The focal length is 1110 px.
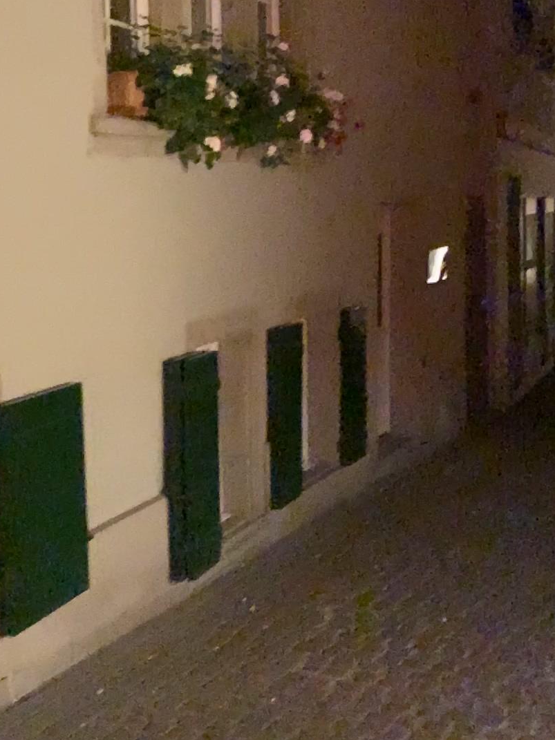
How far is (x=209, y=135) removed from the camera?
4694 millimetres

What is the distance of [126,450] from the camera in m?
4.92

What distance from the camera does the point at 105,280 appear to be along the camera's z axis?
462 centimetres

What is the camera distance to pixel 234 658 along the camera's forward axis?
450cm

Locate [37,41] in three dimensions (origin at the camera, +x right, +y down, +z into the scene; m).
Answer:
(-0.90, -1.24, 4.03)

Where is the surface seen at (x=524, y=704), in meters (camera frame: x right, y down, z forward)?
(0.88, 1.19, 4.12)

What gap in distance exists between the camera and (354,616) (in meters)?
4.94

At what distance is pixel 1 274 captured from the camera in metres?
3.95

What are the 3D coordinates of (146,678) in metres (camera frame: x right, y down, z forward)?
(-0.50, 1.17, 4.27)

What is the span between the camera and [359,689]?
4.22 meters

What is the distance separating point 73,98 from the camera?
430cm

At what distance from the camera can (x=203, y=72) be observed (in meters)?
4.75
